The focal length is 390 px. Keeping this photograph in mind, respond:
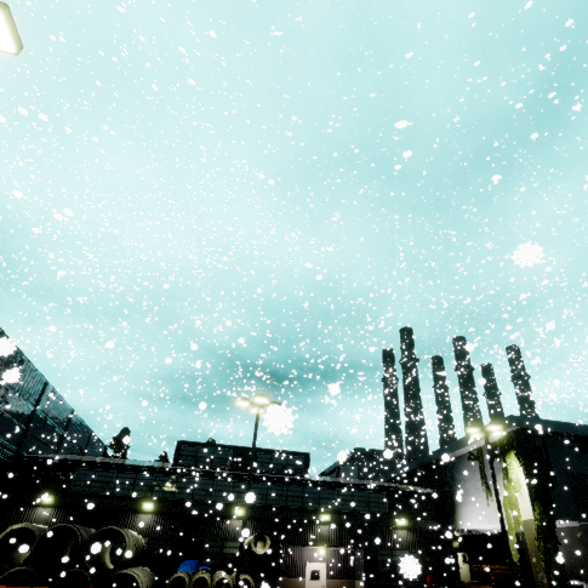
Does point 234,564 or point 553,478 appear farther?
point 234,564

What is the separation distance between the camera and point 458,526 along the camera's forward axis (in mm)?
26918

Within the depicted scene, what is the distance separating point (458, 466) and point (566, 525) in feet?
25.2

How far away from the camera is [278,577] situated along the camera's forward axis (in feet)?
79.4

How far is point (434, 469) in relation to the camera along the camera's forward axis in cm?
3078

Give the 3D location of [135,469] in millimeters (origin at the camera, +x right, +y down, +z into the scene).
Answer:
(-10769, 12257, 26600)

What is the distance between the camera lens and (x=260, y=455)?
31.4 m

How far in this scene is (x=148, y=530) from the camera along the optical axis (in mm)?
24674

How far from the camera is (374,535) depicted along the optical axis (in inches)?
1046

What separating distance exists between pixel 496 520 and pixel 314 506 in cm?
1229

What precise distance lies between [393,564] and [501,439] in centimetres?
1192

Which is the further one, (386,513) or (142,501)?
(386,513)

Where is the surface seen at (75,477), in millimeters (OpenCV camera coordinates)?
(-14314, 12317, 25909)

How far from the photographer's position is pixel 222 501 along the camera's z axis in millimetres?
26429

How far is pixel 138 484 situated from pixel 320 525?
12.9 metres

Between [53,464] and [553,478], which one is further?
[53,464]

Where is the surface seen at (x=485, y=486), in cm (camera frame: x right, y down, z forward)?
(1325, 1339, 2485)

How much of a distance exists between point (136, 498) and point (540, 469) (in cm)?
2572

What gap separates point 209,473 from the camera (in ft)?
88.9

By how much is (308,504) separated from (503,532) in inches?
517

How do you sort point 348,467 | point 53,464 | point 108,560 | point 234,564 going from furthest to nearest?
point 348,467, point 53,464, point 234,564, point 108,560

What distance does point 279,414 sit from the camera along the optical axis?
82.4 inches

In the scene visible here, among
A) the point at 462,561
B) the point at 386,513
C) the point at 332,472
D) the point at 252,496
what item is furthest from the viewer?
the point at 332,472
